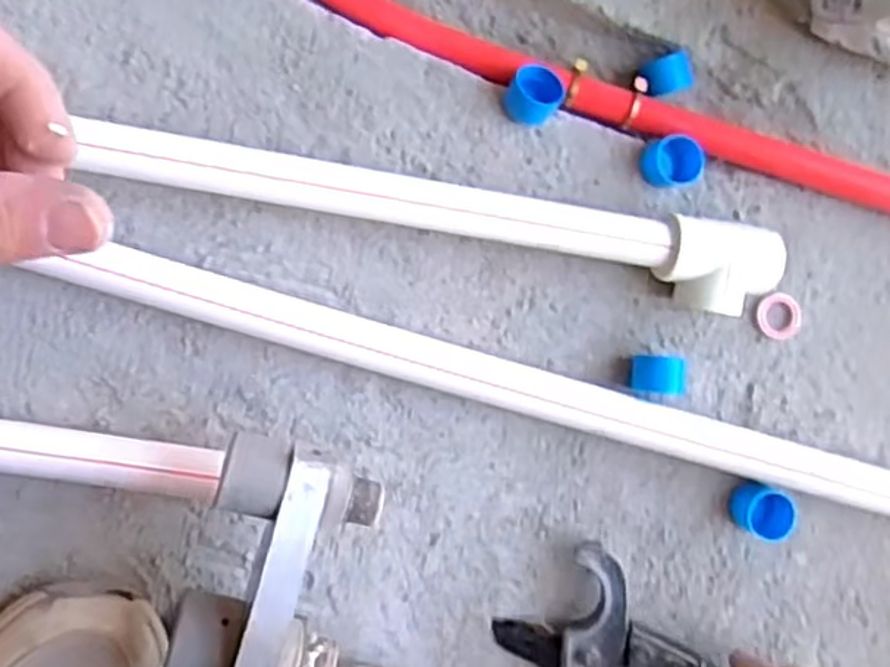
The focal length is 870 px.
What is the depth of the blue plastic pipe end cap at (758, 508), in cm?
48.4
